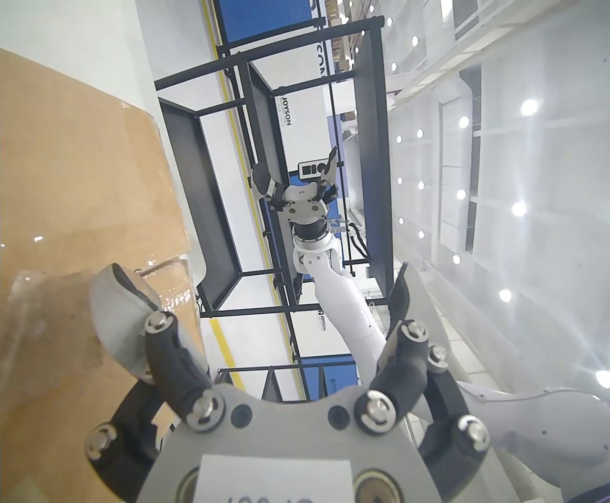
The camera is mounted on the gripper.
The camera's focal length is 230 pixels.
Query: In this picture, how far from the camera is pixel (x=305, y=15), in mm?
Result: 2169 mm.
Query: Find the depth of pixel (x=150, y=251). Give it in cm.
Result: 18 cm.
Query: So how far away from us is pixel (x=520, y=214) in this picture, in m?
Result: 3.77 m.
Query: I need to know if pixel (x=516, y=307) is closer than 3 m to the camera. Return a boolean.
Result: False
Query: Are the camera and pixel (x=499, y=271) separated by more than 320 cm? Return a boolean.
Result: True
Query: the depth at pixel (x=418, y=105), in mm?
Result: 4650 mm.
